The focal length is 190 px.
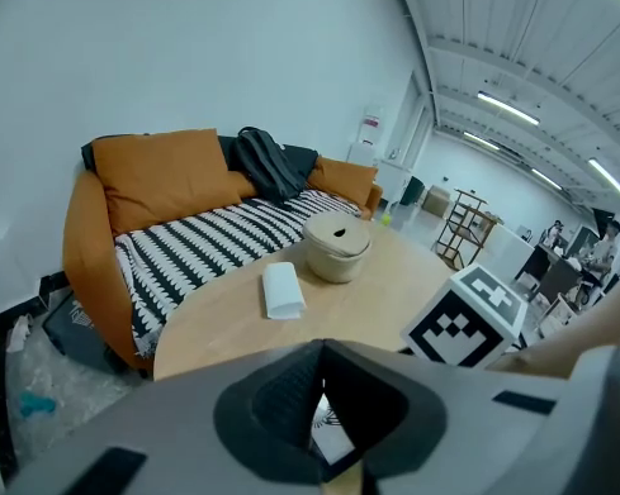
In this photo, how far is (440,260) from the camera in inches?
29.10

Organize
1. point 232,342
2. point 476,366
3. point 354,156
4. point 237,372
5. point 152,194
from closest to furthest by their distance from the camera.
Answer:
point 237,372
point 476,366
point 232,342
point 152,194
point 354,156

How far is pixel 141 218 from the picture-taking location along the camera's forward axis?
0.50 meters

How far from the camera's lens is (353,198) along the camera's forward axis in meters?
1.34

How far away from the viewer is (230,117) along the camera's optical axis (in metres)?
0.87

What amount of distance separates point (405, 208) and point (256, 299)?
402.5cm

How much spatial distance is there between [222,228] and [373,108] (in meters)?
2.07

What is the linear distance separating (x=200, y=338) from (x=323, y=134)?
5.700 ft

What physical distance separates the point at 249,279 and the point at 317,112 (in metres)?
1.50

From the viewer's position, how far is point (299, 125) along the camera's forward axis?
1279 millimetres

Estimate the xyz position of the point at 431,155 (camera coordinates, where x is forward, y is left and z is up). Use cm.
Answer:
(422.6, -321.1, 246.4)

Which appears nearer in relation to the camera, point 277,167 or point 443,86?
point 277,167

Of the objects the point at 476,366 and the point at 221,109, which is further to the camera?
the point at 221,109

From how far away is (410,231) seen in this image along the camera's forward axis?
8.185 ft

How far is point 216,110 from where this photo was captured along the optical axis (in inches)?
31.26

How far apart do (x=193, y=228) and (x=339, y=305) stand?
537mm

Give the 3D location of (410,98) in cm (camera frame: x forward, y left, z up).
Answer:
(281.4, -188.9, 286.9)

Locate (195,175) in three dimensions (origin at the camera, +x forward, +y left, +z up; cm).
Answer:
(65.8, 44.5, 27.9)

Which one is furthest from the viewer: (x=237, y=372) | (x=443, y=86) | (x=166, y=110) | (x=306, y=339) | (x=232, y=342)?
(x=443, y=86)

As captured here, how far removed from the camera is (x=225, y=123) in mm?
869

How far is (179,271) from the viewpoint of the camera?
44.0 centimetres

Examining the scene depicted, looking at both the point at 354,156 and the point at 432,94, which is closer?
the point at 354,156

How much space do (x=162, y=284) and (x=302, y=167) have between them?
124.4cm
